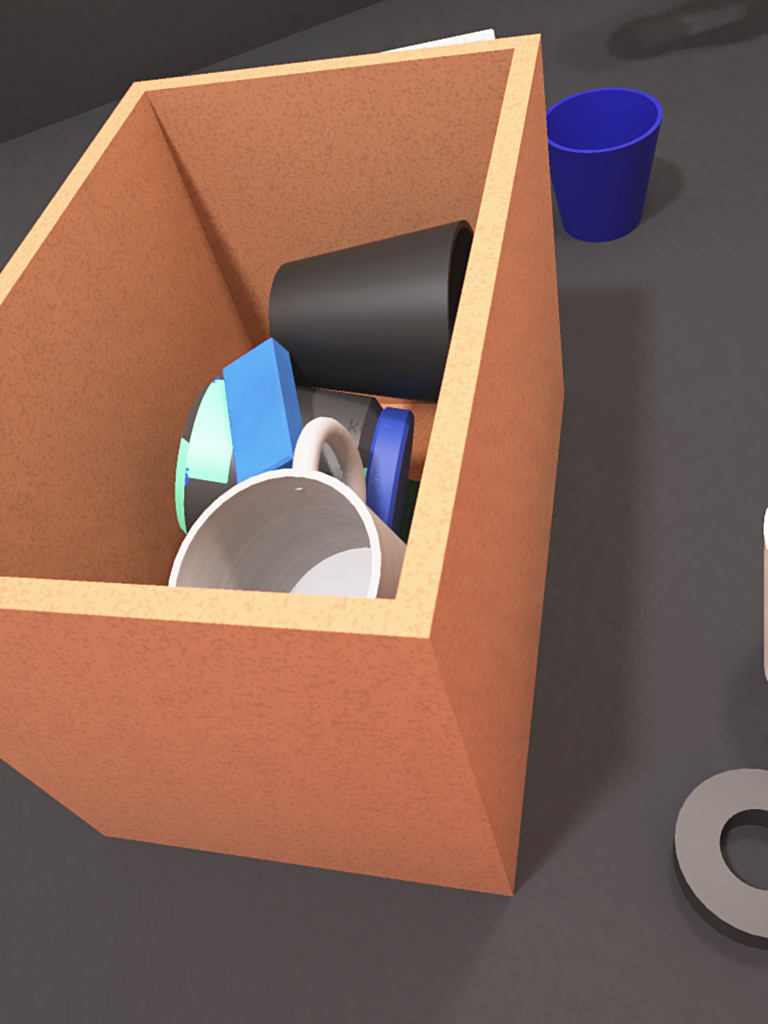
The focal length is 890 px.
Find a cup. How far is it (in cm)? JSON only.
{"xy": [602, 176], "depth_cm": 58.7}
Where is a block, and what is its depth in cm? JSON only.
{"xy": [262, 410], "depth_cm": 37.6}
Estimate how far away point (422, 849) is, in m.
0.349
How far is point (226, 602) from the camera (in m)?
0.229
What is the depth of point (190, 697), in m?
0.269
